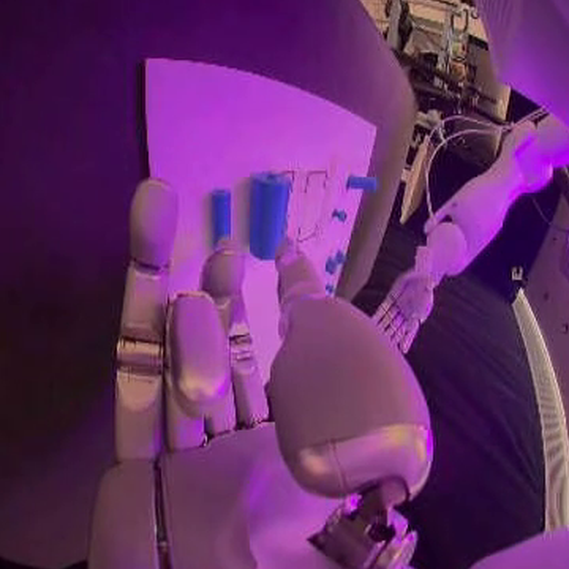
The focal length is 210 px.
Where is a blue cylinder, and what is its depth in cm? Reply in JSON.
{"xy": [267, 209], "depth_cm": 16.7}
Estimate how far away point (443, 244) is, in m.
0.34
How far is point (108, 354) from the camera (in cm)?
13.6
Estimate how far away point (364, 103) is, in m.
0.25
